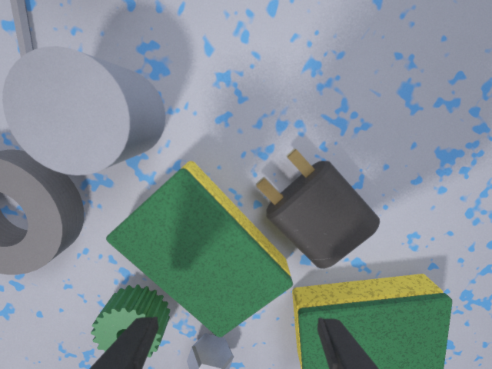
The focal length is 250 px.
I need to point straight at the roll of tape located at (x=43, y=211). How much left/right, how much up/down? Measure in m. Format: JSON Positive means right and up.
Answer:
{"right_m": -0.101, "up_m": 0.041}
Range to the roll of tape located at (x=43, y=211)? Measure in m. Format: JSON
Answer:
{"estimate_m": 0.129}
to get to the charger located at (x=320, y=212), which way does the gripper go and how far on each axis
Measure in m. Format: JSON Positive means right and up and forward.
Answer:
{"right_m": 0.041, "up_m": 0.040, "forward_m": 0.030}
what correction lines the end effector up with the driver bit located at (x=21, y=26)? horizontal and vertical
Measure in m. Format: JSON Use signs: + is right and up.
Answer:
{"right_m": -0.102, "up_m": 0.128}
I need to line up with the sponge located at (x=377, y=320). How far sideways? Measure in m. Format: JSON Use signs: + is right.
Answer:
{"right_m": 0.079}
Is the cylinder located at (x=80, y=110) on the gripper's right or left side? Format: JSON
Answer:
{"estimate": "left"}
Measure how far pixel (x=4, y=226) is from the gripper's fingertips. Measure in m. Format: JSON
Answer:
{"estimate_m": 0.147}
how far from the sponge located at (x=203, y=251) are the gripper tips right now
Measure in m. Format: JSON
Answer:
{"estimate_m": 0.037}
